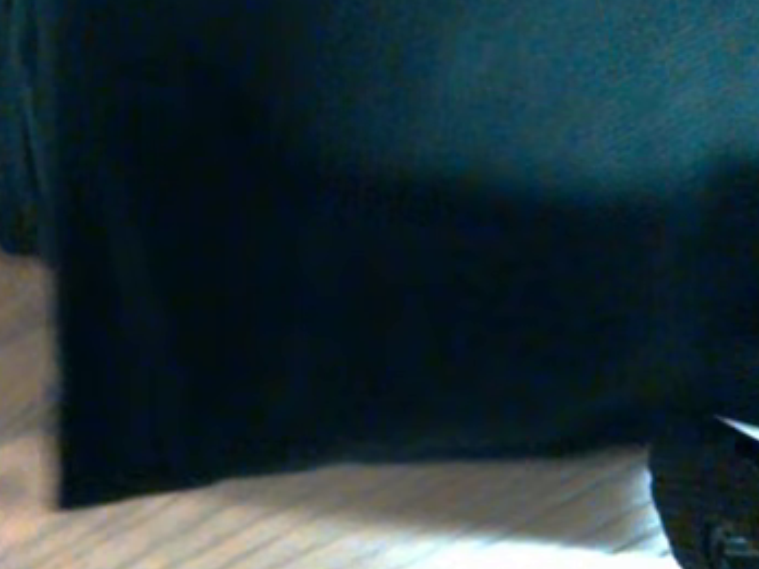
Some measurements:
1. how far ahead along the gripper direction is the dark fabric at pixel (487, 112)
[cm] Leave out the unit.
2.5
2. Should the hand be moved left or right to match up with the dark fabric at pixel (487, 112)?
right
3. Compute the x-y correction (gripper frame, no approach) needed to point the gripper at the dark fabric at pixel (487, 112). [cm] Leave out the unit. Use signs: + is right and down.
[2.4, -3.9]
